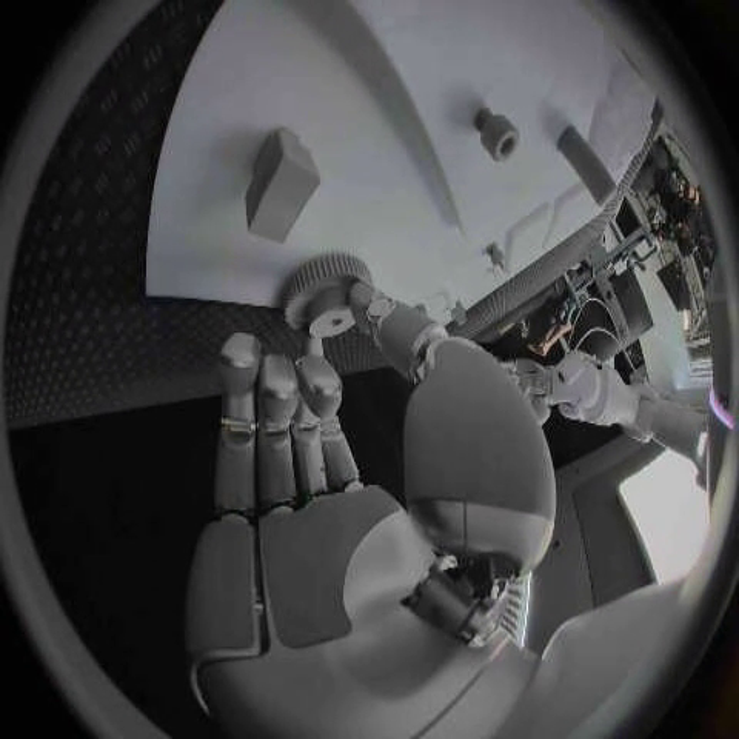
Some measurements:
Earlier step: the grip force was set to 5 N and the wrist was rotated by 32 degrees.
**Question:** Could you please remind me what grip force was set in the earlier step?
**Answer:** 5 N

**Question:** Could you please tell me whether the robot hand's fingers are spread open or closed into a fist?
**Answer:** Open, partly curled

**Question:** what's the real distance pixel (411, 265) to the spot @ (319, 290)
Reply in plain English.
**Answer:** Roughly 7.8cm.

**Question:** Estimate the distance that separates pixel (505, 242) and pixel (277, 322). Reply in plain English.
**Answer:** Roughly 22.6cm.

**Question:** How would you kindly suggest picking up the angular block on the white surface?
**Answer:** Grip it gently by opposite flat sides

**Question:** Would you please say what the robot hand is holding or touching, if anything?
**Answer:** A toothed gear

